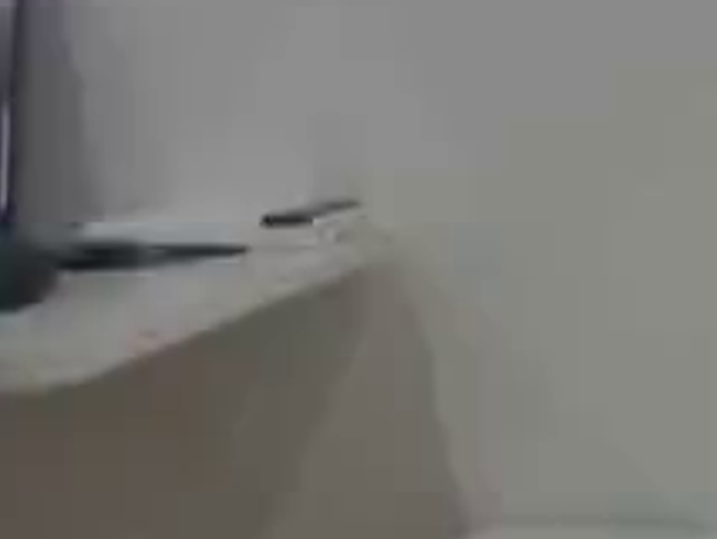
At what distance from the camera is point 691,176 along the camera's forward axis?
70.2 cm

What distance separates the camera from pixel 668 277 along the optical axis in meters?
0.72

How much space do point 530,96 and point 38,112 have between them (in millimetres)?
383

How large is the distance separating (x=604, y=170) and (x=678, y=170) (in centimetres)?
5.0

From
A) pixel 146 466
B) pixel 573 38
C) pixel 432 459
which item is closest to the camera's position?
pixel 573 38

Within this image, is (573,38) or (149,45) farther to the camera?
(149,45)

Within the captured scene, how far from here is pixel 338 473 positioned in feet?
2.75

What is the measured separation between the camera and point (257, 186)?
2.756 feet

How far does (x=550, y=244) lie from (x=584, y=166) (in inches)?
2.26

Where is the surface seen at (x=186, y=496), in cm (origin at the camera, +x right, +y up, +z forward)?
(-12.7, -17.7, 89.5)

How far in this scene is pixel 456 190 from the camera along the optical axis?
0.78 metres

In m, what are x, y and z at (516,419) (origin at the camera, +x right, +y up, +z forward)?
(0.113, -0.106, 0.775)

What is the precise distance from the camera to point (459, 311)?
784 millimetres

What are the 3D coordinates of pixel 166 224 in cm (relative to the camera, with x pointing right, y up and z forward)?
(-12.3, 2.9, 80.2)

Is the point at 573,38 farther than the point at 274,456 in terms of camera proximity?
No

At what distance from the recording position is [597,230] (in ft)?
2.41

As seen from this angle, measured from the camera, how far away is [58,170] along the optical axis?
0.91 metres

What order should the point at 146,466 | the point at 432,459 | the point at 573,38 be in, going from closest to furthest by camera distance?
the point at 573,38
the point at 432,459
the point at 146,466

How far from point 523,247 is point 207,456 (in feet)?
0.99

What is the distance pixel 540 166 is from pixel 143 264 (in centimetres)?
26.0

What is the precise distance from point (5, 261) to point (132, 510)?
0.35 m

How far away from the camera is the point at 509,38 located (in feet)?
2.45
